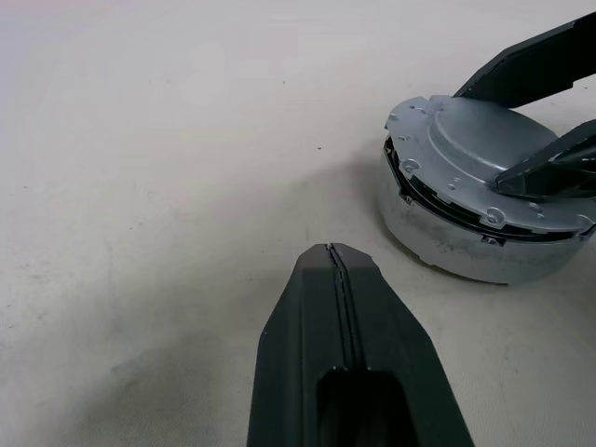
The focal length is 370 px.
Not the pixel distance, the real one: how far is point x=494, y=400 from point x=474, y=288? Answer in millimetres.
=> 45
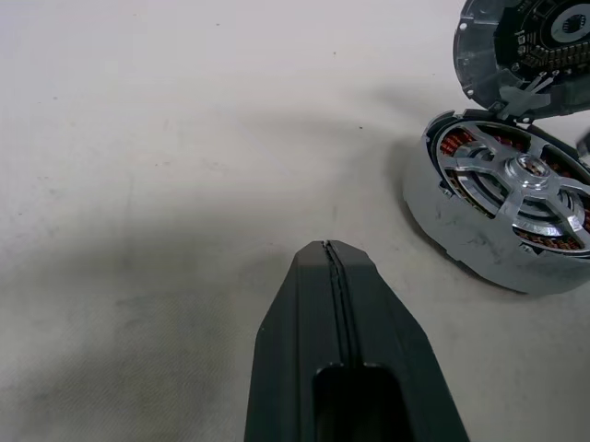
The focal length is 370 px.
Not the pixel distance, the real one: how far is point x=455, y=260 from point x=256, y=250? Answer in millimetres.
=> 85
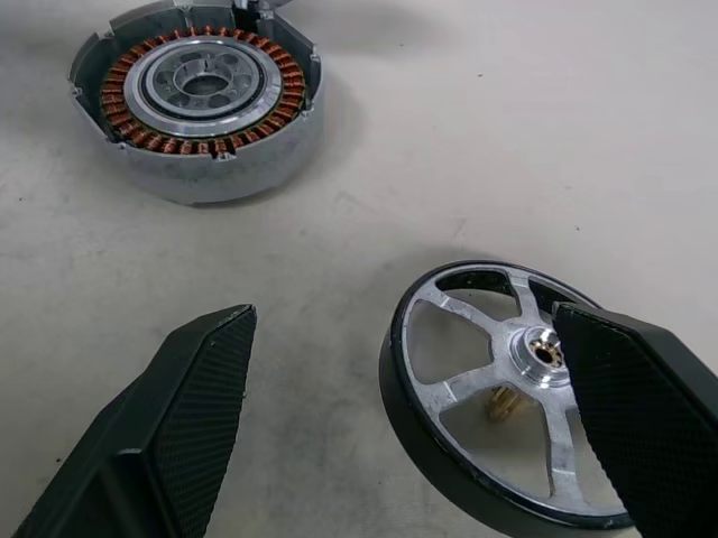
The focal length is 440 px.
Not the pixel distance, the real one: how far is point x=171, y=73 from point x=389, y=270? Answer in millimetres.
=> 112
